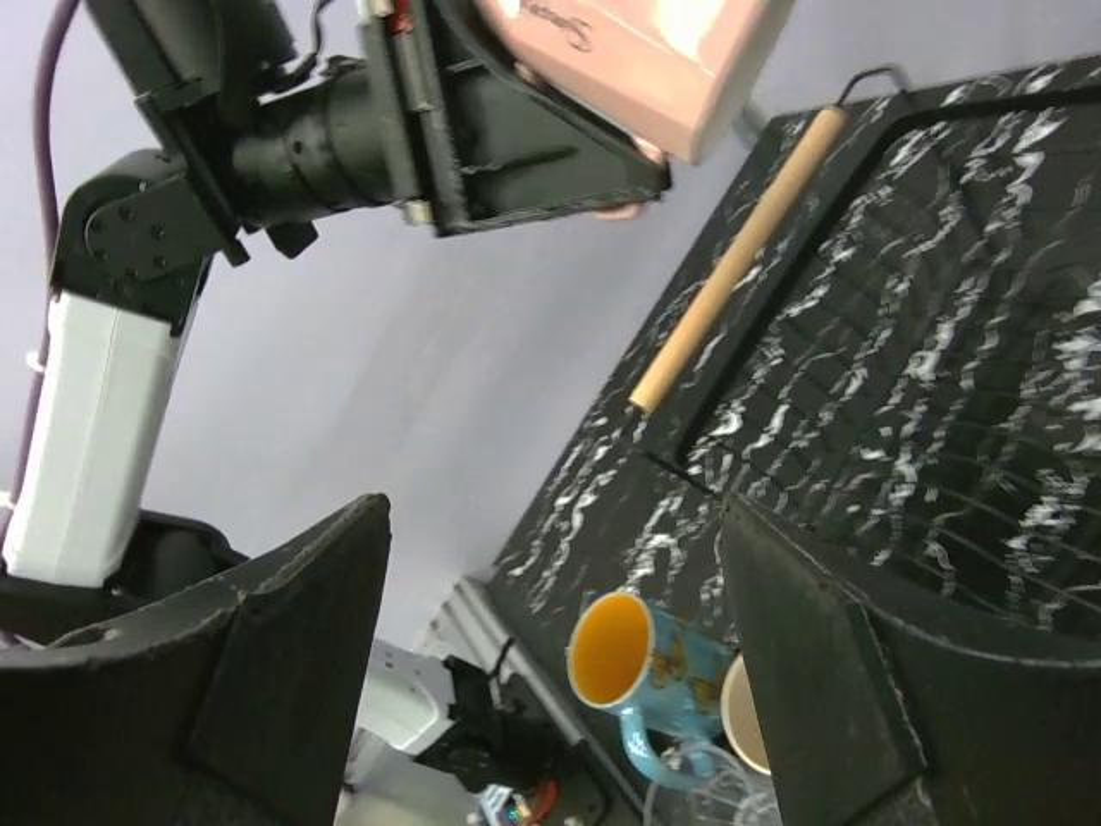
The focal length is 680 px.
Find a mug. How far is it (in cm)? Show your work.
Pixel: (675, 671)
Edge pixels: (623, 738), (683, 624)
Size in pixels = sqrt((683 - 623)^2 + (738 - 624)^2) = 129 px
Actual size: about 9.0 cm
Depth = focal length * actual size / size in pixels = 680 * 9.0 / 129 = 47.4 cm
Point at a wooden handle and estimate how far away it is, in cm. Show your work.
Pixel: (823, 129)
Edge pixels: (640, 407), (838, 109)
Size in pixels = sqrt((838 - 640)^2 + (407 - 109)^2) = 358 px
Actual size: about 25.2 cm
Depth = focal length * actual size / size in pixels = 680 * 25.2 / 358 = 47.9 cm
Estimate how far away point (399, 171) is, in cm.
27.5
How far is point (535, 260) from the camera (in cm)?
84.5
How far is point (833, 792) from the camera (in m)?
0.09
